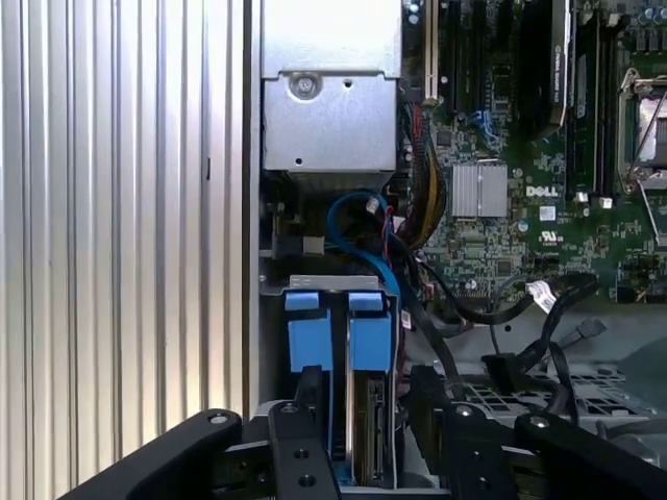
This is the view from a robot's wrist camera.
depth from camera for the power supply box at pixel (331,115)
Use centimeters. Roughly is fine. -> Around 19 centimeters.
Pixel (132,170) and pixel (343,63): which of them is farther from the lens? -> Pixel (132,170) sits farther back.
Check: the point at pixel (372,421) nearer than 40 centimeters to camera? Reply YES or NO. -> YES.
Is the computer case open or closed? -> The computer case is open, with its internal parts exposed.
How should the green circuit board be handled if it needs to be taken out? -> Hold it by its edges and ground yourself first, so that static or pressure doesn't damage its components.
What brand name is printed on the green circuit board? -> The green circuit board is marked with the name DELL.
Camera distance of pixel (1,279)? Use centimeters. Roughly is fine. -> About 37 centimeters.
